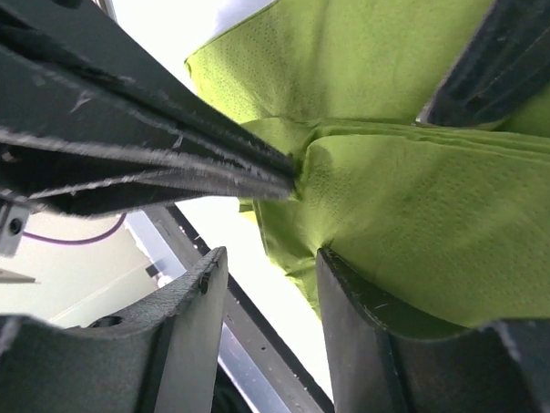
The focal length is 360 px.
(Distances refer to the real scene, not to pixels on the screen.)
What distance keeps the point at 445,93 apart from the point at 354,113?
0.093 feet

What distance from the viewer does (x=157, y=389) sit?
0.061 meters

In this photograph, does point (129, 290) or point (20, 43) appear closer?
point (20, 43)

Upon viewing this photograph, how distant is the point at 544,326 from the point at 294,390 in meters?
0.362

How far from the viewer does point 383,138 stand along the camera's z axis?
93 millimetres

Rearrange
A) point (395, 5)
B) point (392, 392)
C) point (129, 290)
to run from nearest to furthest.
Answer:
point (392, 392) → point (395, 5) → point (129, 290)

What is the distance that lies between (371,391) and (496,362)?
0.122 feet

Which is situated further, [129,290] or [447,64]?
[129,290]

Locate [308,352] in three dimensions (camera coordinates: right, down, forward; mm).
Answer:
(25, 108, 261)

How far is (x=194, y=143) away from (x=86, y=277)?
5.520 feet

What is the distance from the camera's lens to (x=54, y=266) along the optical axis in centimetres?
144.6

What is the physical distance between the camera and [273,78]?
0.127 metres

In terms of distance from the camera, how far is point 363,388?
0.071m

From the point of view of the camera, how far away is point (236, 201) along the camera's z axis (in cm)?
22.5

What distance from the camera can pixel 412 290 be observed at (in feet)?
0.347

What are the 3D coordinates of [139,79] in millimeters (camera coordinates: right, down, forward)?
(-33, -31, 87)

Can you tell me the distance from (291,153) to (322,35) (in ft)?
0.127

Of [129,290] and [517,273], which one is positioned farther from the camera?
[129,290]

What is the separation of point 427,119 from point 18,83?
0.089m

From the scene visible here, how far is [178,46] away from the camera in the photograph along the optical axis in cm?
17.9

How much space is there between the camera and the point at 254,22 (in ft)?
0.396

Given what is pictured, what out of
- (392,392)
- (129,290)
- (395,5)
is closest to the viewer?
(392,392)

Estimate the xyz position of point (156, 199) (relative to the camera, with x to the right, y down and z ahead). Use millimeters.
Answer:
(-42, -3, 126)
